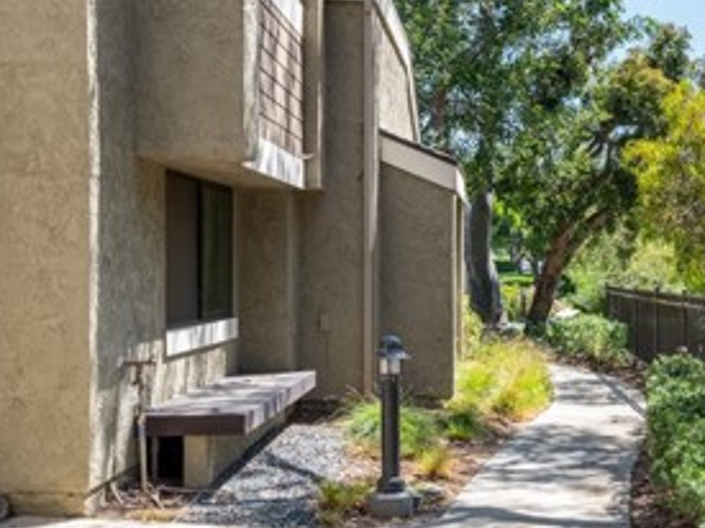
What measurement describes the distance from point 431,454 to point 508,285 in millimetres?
34668

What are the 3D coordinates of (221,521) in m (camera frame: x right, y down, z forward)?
(-0.88, 1.77, 8.23)

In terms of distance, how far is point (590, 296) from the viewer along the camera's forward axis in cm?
3523

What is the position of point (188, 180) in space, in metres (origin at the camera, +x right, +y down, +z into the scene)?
(-1.48, -0.77, 10.72)

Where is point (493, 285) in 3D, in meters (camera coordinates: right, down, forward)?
(3.37, 0.52, 27.24)

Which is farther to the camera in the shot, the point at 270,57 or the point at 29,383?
the point at 270,57

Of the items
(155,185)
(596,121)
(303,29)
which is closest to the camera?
(155,185)

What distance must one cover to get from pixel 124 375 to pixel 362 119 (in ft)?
18.1

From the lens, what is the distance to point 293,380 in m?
11.5

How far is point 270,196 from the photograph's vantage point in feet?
41.5

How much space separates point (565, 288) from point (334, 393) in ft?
111

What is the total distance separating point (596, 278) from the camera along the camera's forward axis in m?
40.4

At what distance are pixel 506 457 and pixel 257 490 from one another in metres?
2.74

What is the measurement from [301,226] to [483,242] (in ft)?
46.3

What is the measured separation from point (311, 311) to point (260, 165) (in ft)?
12.4

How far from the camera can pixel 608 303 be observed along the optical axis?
88.8ft

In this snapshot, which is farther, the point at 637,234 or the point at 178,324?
the point at 637,234

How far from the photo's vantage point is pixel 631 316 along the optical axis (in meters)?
23.0

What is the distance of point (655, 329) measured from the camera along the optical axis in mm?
19940

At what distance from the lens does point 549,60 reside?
2382 centimetres

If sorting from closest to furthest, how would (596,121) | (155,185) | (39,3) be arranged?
(39,3)
(155,185)
(596,121)

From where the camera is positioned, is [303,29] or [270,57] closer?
[270,57]

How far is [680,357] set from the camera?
1396cm
